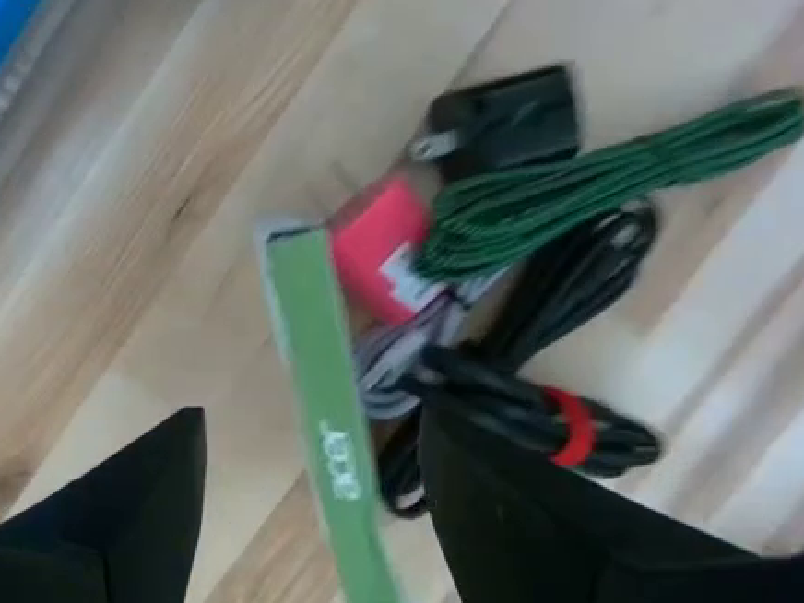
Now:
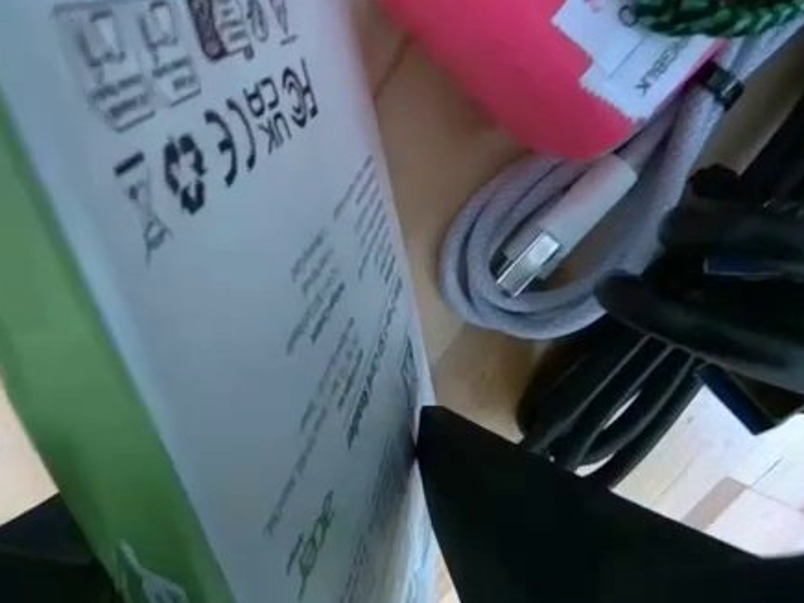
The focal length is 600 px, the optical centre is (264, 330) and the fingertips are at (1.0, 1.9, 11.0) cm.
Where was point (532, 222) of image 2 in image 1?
[381, 356]
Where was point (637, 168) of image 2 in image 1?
[425, 335]
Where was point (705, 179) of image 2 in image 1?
[464, 343]
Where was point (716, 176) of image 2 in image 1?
[468, 343]
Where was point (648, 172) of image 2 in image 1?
[432, 337]
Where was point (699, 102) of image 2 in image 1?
[452, 305]
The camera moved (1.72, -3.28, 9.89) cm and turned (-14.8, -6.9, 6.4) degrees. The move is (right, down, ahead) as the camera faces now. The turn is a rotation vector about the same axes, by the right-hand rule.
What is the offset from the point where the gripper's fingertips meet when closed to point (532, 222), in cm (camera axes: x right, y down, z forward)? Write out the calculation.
Same point in image 1: (381, 356)
Lens distortion: small
With the camera's turn undone = (381, 356) rotated by (14.8, 6.9, -6.4) degrees = (456, 179)
Shift in x = 456 - 532 = -76 px
Pixels from centre = 456 - 264 = 192 px
Depth = (focal length * move right - pixels from centre * move ahead) / shift = (600 * 1.72 - 192 * 9.89) / (-76) = (1032 - 1898.88) / (-76) = -866.88 / (-76) = 11.4 cm
Right of the camera = (x - centre x) * depth / focal length = (532 - 264) * 11.4 / 600 = 5.1 cm
Down from the camera = (y - centre y) * depth / focal length = (222 - 330) * 11.4 / 600 = -2.1 cm
From the fingertips = (right, down, depth) - fingertips = (5.1, -2.1, 11.4) - (1.0, 1.9, 11.0) = (4.1, -4.0, 0.4) cm
Would the fingertips close on that exact spot? no
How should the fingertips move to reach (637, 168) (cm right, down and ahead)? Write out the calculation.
Same point in image 1: (425, 335)
Lens distortion: small
With the camera's turn undone = (425, 335) rotated by (14.8, 6.9, -6.4) degrees = (504, 150)
Shift in x = 504 - 637 = -133 px
Pixels from centre = 504 - 264 = 240 px
Depth = (focal length * move right - pixels from centre * move ahead) / shift = (600 * 1.72 - 240 * 9.89) / (-133) = (1032 - 2373.6) / (-133) = -1341.6 / (-133) = 10.1 cm
Right of the camera = (x - centre x) * depth / focal length = (637 - 264) * 10.1 / 600 = 6.3 cm
Down from the camera = (y - centre y) * depth / focal length = (168 - 330) * 10.1 / 600 = -2.7 cm
From the fingertips = (right, down, depth) - fingertips = (6.3, -2.7, 10.1) - (1.0, 1.9, 11.0) = (5.3, -4.6, -0.9) cm
Would the fingertips close on that exact spot? no
